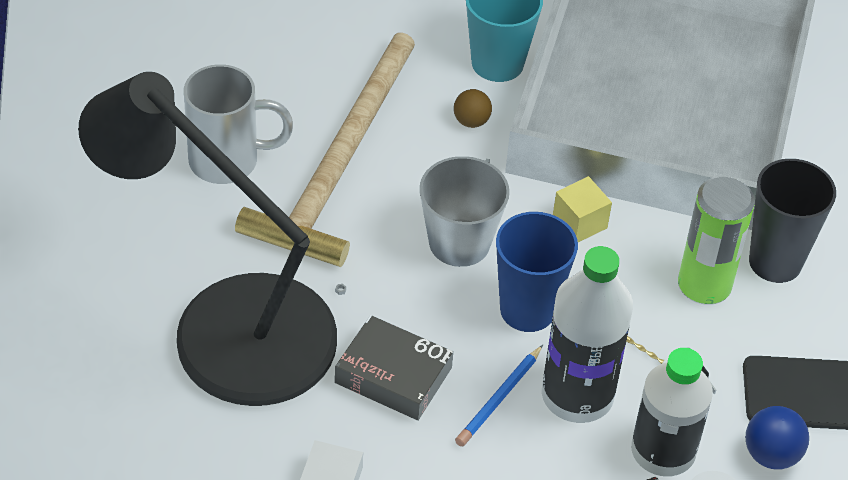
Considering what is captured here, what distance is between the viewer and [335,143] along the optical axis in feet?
6.526

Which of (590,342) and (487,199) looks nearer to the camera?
(590,342)

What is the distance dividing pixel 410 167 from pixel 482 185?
0.360ft

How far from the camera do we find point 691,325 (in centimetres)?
189.2

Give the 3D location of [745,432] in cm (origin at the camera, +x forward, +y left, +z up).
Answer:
(181.6, -29.5, -17.6)

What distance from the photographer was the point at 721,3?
215.4 centimetres

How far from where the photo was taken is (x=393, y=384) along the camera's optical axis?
1.799 m

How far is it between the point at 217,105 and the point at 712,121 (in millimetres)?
513

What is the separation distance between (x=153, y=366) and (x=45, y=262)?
0.542 ft

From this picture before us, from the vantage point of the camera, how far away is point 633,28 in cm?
214.4

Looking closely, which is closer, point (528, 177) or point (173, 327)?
point (173, 327)

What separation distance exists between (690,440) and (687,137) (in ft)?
1.360

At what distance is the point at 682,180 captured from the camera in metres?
1.945

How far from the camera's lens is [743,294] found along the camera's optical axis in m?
1.919

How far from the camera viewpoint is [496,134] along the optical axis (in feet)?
6.691

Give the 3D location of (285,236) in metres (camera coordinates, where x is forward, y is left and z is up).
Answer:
(1.911, 0.134, 0.003)

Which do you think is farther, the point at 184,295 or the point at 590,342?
the point at 184,295

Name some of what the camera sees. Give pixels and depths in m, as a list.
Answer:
- pencil (497, 398): 1.816 m
